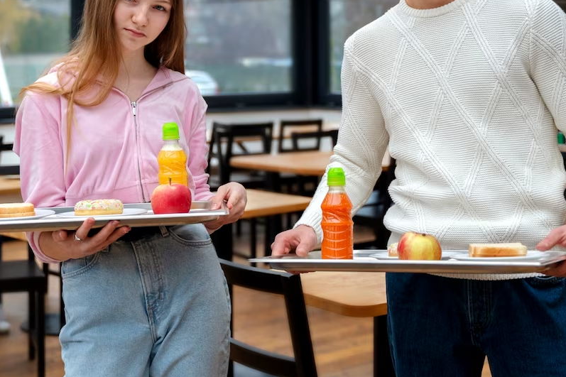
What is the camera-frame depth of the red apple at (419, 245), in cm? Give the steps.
Opposite edges: (397, 248), (441, 249)
True size across the line of sight ≈ 7.2 cm
Size in the image = √((441 - 397)² + (249 - 248)²) = 44 px
Focal length ≈ 960 px
Depth = focal length × true size / size in the image = 960 × 7.2 / 44 = 157.1 cm
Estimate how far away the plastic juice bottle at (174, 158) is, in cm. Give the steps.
Opposite edges: (170, 122), (173, 183)
True size across the line of sight ≈ 11.5 cm
Size in the image = √((173 - 170)² + (183 - 122)²) = 61 px
Depth = focal length × true size / size in the image = 960 × 11.5 / 61 = 181.0 cm
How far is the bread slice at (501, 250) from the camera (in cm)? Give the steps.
Opposite edges: (468, 250), (527, 249)
True size across the line of sight ≈ 9.3 cm
Size in the image = √((527 - 468)² + (250 - 249)²) = 59 px
Depth = focal length × true size / size in the image = 960 × 9.3 / 59 = 151.3 cm
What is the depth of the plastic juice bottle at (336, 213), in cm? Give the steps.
Opposite edges: (336, 166), (336, 259)
True size across the line of sight ≈ 16.2 cm
Size in the image = 259 - 166 = 93 px
Depth = focal length × true size / size in the image = 960 × 16.2 / 93 = 167.2 cm
